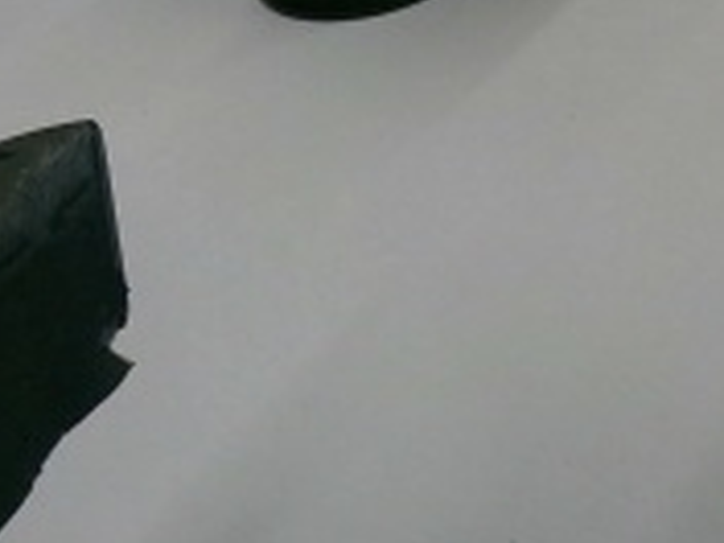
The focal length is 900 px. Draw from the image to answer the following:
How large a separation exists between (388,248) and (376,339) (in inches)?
1.11

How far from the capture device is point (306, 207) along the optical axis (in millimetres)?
234

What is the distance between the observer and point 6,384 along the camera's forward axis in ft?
0.268

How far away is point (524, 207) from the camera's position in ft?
0.704

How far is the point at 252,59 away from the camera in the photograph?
0.966ft

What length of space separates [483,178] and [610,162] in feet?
0.107

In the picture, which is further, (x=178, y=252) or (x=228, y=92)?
(x=228, y=92)

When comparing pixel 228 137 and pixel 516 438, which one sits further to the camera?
pixel 228 137

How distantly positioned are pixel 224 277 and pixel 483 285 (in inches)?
2.52

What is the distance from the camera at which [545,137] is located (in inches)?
9.11

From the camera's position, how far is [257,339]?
205 mm

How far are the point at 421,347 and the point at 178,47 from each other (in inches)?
6.72

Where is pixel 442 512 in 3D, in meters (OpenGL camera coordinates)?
(0.015, -0.043, -0.163)

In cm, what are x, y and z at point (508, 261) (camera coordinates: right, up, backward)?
(3.4, 0.2, -20.3)

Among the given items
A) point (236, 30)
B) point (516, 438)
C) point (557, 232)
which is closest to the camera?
point (516, 438)

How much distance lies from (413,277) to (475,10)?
4.77 inches

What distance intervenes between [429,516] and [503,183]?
0.092m

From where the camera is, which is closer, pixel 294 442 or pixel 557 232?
pixel 294 442

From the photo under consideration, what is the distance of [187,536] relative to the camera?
0.568ft

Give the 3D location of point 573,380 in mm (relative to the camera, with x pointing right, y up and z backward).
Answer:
(42, -22, -176)

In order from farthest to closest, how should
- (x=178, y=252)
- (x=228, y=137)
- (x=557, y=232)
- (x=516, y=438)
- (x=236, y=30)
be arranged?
(x=236, y=30) → (x=228, y=137) → (x=178, y=252) → (x=557, y=232) → (x=516, y=438)

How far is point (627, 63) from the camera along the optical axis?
0.247 m

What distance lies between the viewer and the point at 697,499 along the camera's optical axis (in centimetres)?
15.2
